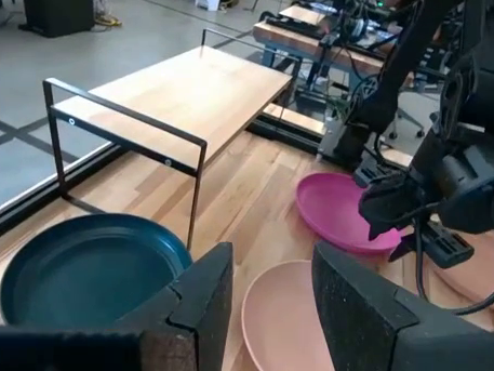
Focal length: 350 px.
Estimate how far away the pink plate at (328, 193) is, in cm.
62.8
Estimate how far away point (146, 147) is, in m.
0.39
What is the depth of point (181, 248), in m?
0.44
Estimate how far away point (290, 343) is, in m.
0.40
